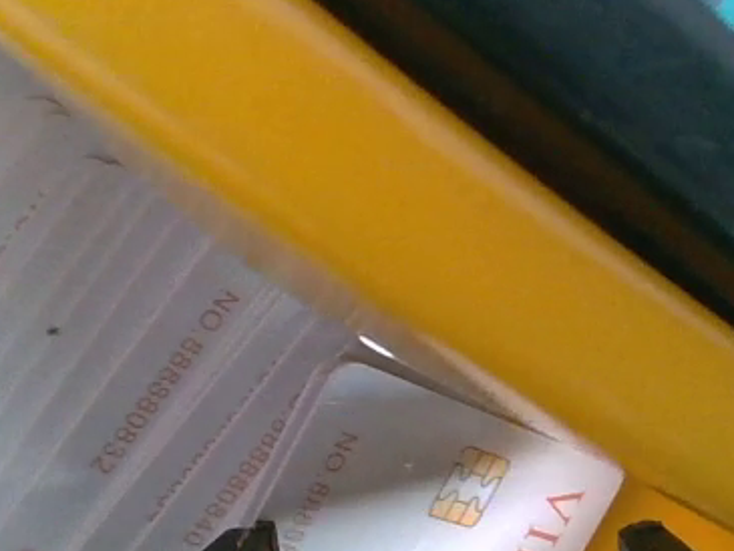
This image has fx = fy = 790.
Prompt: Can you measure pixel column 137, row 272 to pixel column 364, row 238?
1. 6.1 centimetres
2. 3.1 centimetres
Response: 1

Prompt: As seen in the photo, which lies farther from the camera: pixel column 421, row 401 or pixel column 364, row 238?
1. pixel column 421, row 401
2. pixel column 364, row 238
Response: 1

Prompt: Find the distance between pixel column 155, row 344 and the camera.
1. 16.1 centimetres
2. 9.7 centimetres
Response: 2

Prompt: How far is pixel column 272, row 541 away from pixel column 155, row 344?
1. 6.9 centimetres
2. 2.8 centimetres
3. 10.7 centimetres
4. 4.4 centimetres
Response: 2

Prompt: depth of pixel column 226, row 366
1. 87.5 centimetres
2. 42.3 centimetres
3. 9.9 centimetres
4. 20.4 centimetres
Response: 3

